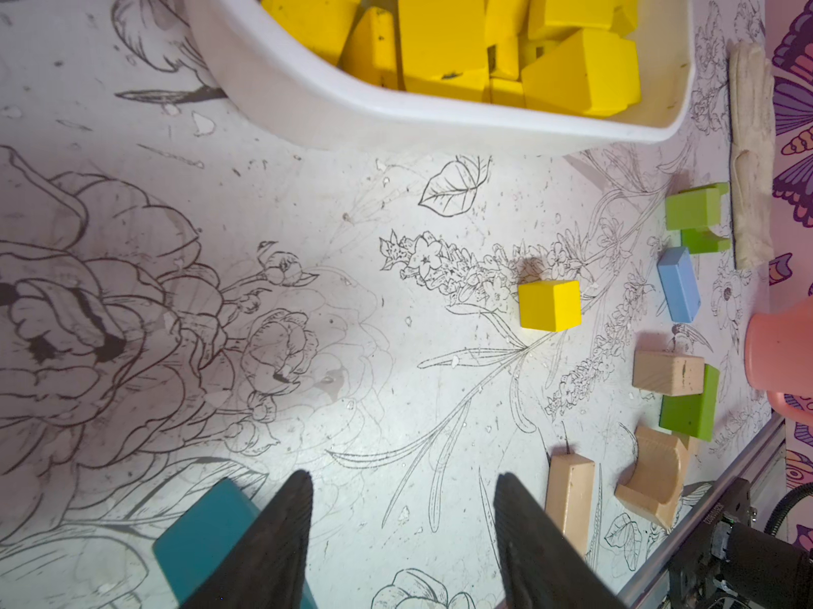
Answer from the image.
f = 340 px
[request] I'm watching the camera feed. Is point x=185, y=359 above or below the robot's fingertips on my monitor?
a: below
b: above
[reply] b: above
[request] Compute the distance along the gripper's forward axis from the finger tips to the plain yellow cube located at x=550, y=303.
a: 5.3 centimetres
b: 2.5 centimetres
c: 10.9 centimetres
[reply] c: 10.9 centimetres
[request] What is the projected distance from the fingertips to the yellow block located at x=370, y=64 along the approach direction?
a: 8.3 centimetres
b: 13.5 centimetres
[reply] a: 8.3 centimetres
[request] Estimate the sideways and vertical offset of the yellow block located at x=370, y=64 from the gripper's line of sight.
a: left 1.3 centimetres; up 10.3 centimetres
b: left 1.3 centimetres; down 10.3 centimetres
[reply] a: left 1.3 centimetres; up 10.3 centimetres
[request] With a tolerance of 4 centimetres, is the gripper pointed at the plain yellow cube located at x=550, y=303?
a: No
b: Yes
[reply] a: No
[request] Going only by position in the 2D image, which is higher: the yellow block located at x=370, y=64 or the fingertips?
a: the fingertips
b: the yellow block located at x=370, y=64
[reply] b: the yellow block located at x=370, y=64
